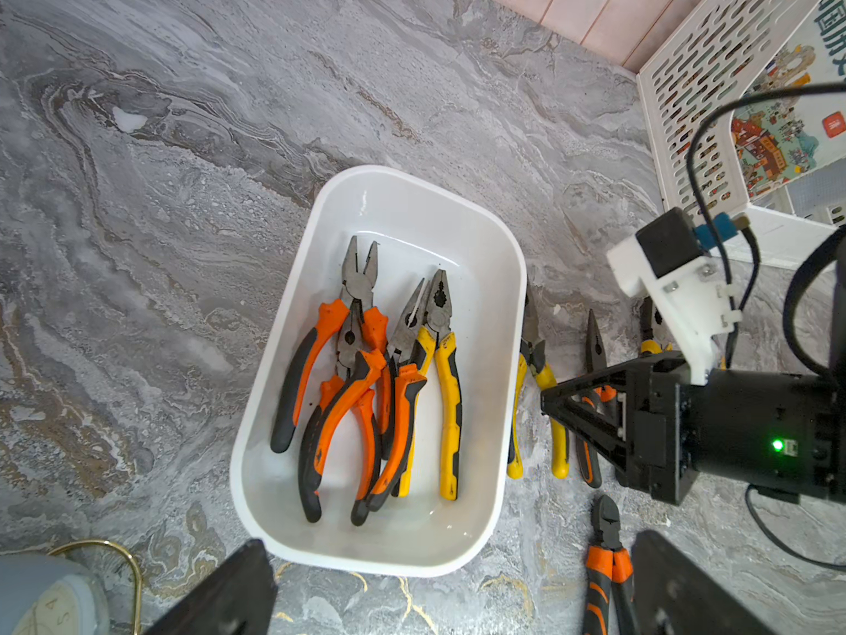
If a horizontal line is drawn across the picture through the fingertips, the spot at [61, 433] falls above it.
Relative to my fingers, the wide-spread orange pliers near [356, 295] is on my left.
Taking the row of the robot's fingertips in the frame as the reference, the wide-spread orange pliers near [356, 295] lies above it.
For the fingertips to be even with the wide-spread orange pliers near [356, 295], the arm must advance 20.2 cm.
